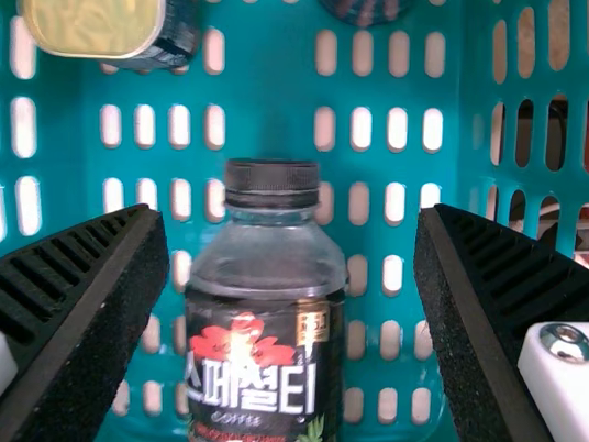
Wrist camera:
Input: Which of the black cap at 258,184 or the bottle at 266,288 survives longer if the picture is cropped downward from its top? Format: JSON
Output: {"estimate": "the bottle"}
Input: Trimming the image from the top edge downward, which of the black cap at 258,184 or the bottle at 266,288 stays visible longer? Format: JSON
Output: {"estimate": "the bottle"}
